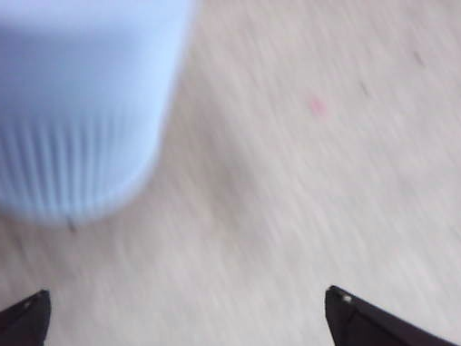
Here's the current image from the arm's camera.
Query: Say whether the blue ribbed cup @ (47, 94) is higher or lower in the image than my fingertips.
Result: Higher.
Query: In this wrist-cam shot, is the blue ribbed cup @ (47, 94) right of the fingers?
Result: No.
